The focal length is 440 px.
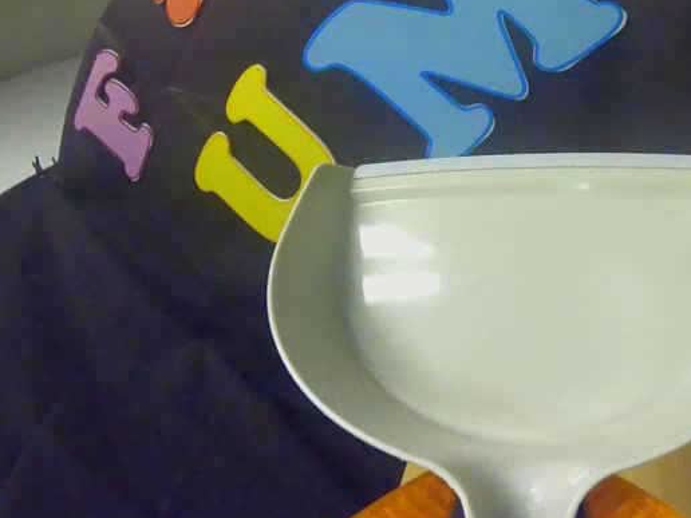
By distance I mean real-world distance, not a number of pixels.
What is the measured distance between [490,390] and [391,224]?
0.09 meters

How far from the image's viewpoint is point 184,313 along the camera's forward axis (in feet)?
3.27

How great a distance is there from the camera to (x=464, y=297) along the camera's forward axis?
0.17 m

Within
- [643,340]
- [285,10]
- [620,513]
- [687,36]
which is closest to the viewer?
[620,513]

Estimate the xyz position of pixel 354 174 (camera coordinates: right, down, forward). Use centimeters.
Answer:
(0.3, -4.7, 21.0)

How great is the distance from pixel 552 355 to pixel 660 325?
0.04m

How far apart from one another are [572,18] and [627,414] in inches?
20.83

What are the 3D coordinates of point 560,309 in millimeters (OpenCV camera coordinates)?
(80, 22, 146)

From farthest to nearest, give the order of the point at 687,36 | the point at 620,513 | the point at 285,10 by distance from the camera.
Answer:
the point at 285,10, the point at 687,36, the point at 620,513

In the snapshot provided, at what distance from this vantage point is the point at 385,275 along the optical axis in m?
0.19

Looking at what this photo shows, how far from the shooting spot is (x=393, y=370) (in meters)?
0.17

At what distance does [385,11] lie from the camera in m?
0.49

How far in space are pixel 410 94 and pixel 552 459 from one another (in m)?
0.55

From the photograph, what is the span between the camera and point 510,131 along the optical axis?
1.719 feet

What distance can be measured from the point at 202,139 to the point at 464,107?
450 mm

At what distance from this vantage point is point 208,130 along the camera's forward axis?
2.270ft

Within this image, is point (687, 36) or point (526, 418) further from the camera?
point (687, 36)

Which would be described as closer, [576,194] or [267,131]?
[576,194]

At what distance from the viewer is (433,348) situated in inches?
6.43

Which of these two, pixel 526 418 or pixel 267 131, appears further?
pixel 267 131

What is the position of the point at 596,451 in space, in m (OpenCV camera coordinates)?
(0.072, 0.069, 0.103)

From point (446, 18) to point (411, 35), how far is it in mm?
53

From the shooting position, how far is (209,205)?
0.78m
